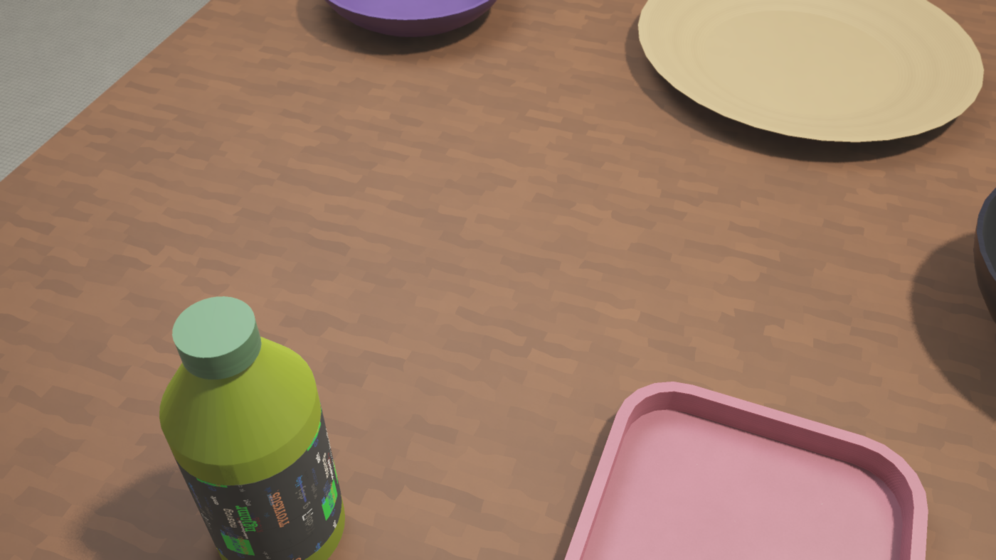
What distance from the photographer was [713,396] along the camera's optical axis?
0.471 meters

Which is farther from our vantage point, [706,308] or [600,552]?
[706,308]

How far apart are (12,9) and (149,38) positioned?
0.390 m

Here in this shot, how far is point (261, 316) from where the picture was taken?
534 millimetres

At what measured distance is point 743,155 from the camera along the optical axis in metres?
0.644

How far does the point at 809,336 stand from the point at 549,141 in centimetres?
23.5

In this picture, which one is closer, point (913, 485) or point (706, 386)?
point (913, 485)

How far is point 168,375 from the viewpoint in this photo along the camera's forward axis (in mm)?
503

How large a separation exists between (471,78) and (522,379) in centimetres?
30.1

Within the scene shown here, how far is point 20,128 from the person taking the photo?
1.868 metres

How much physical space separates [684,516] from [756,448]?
59mm

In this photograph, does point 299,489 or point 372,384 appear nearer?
point 299,489

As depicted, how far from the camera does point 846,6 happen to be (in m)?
0.773

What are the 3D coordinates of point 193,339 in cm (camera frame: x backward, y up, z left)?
(-32.7, -2.2, 11.2)

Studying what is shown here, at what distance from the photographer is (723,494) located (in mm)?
450

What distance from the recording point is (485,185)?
61.9cm

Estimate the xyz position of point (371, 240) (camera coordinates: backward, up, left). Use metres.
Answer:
(-0.580, 0.026, 0.082)

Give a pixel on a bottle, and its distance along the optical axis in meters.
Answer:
[250,438], 0.343 meters
